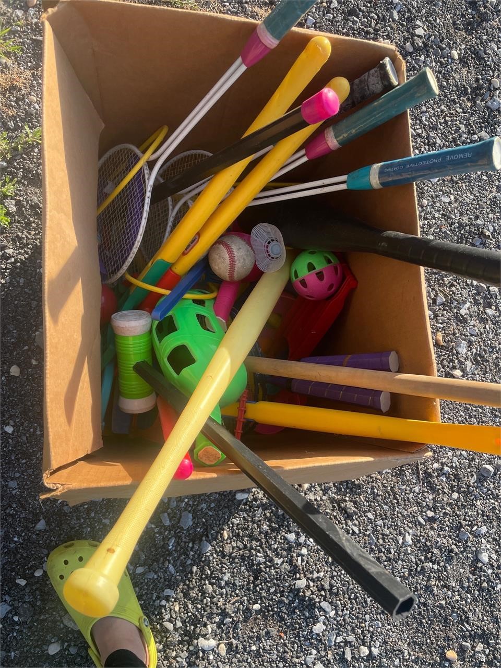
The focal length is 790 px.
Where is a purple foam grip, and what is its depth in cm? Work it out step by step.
Location: (344, 393)
Edges: (291, 384), (389, 402)
Size in the image = √((389 - 291)² + (402 - 384)²) = 100 px
True size ≈ 17.3 cm
Distance = focal length × true size / size in the image = 790 × 17.3 / 100 = 136.7 cm
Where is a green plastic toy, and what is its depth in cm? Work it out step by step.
Location: (193, 359)
Edges: (181, 300), (218, 463)
Size in the image = √((218 - 181)² + (463 - 300)²) = 167 px
True size ≈ 28.2 cm
Distance = focal length × true size / size in the image = 790 × 28.2 / 167 = 133.4 cm
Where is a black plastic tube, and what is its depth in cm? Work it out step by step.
Location: (298, 508)
Edges: (140, 362), (410, 610)
Size in the image = √((410 - 140)² + (610 - 362)²) = 367 px
True size ≈ 48.7 cm
Distance = focal length × true size / size in the image = 790 × 48.7 / 367 = 104.8 cm
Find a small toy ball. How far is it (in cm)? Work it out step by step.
Location: (316, 274)
Edges: (290, 276), (342, 272)
Size in the image = √((342 - 290)² + (276 - 272)²) = 52 px
True size ≈ 9.3 cm
Distance = focal length × true size / size in the image = 790 × 9.3 / 52 = 141.3 cm
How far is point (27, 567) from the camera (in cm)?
150.8
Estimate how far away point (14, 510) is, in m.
1.508
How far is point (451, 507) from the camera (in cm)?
173.5
